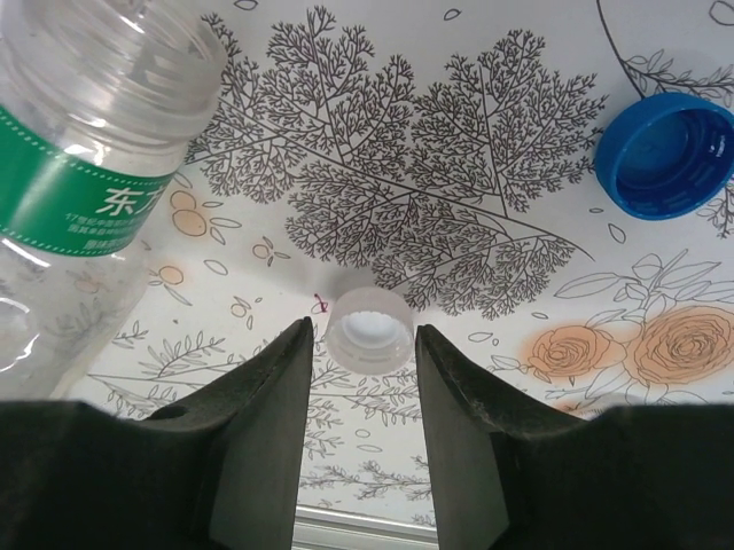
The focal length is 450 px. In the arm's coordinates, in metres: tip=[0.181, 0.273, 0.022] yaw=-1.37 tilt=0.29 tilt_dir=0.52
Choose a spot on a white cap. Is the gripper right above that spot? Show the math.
White cap: pixel (369, 330)
Going straight down, the gripper lands at: (363, 331)
Error right in the image: about 0.002 m
Error up in the image: about 0.006 m
Image right, in the arm's axes = (cos(yaw), sin(yaw)) = (cos(-1.37), sin(-1.37)) = (0.199, -0.980)
Image up, in the arm's axes = (-sin(yaw), cos(yaw)) = (0.980, 0.199)
Move = error right * image right + error up * image up = 0.002 * (0.199, -0.980) + 0.006 * (0.980, 0.199) = (0.006, -0.001) m
Goal = tip + move = (0.181, 0.273) + (0.006, -0.001) = (0.187, 0.272) m
Length of the move = sqrt(0.006^2 + (-0.001)^2) = 0.006 m
Lined up (within 0.02 m)? 0.006 < 0.02, so yes
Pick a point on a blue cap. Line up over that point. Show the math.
Blue cap: pixel (665, 155)
Going straight down, the gripper lands at: (363, 331)
Error right in the image: about 0.081 m
Error up in the image: about 0.059 m
Image right, in the arm's axes = (cos(yaw), sin(yaw)) = (cos(-1.37), sin(-1.37)) = (0.199, -0.980)
Image up, in the arm's axes = (-sin(yaw), cos(yaw)) = (0.980, 0.199)
Move = error right * image right + error up * image up = 0.081 * (0.199, -0.980) + 0.059 * (0.980, 0.199) = (0.074, -0.068) m
Goal = tip + move = (0.181, 0.273) + (0.074, -0.068) = (0.255, 0.205) m
Length of the move = sqrt(0.074^2 + (-0.068)^2) = 0.100 m
Lined up before the move (within 0.02 m)? 0.100 >= 0.02, so no
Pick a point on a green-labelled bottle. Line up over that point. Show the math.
Green-labelled bottle: pixel (80, 172)
Going straight down, the gripper lands at: (363, 331)
Error right in the image: about -0.055 m
Error up in the image: about 0.065 m
Image right, in the arm's axes = (cos(yaw), sin(yaw)) = (cos(-1.37), sin(-1.37)) = (0.199, -0.980)
Image up, in the arm's axes = (-sin(yaw), cos(yaw)) = (0.980, 0.199)
Move = error right * image right + error up * image up = -0.055 * (0.199, -0.980) + 0.065 * (0.980, 0.199) = (0.053, 0.067) m
Goal = tip + move = (0.181, 0.273) + (0.053, 0.067) = (0.234, 0.340) m
Length of the move = sqrt(0.053^2 + 0.067^2) = 0.085 m
Lined up before the move (within 0.02 m)? 0.085 >= 0.02, so no
